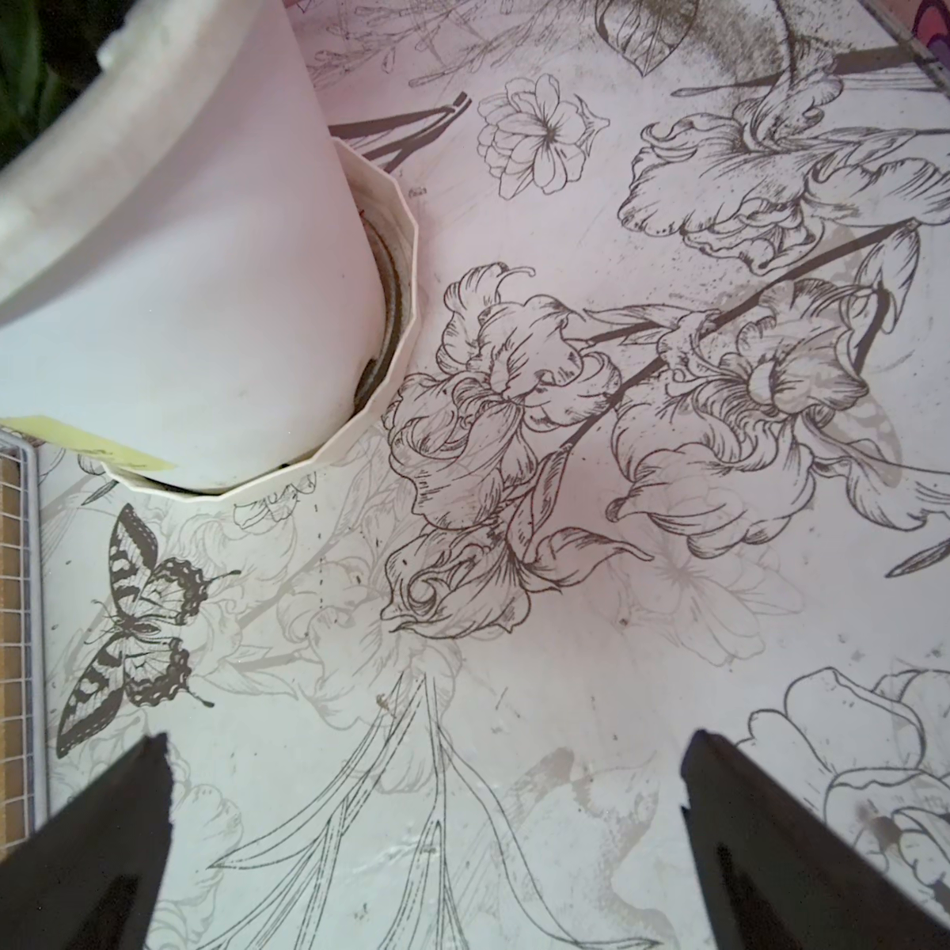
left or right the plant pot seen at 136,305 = left
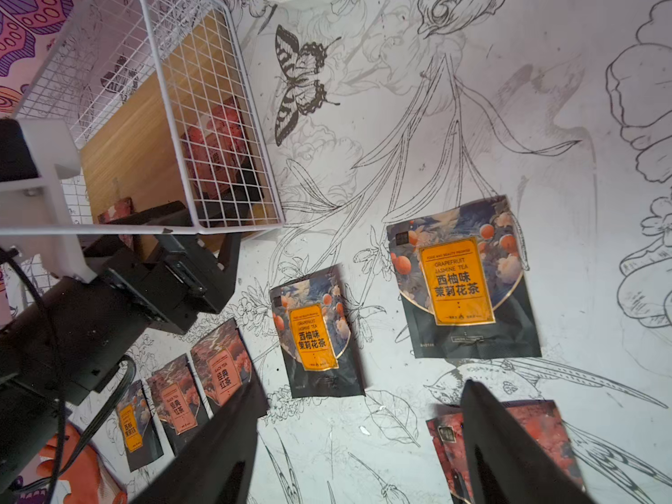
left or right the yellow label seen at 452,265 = right
